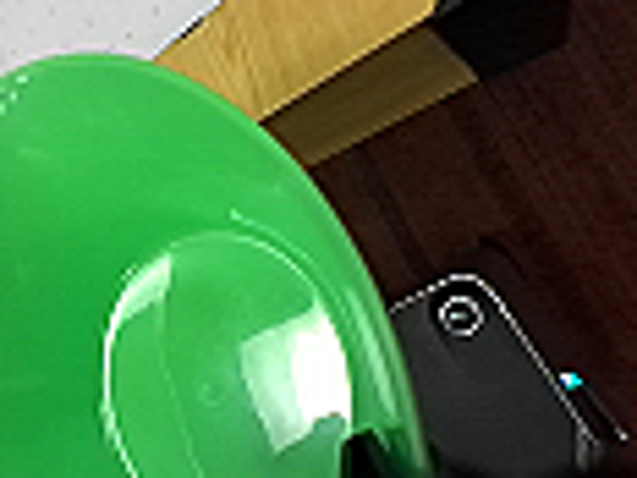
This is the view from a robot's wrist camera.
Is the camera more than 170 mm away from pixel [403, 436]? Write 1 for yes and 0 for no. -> 0
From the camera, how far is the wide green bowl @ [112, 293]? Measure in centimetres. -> 19.3 cm
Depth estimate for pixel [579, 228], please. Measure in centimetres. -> 87.8 cm
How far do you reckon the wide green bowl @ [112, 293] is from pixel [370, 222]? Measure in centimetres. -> 87.9 cm
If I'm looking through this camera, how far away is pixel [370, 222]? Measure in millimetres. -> 1049 mm
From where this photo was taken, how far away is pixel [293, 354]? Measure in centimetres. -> 16.1 cm
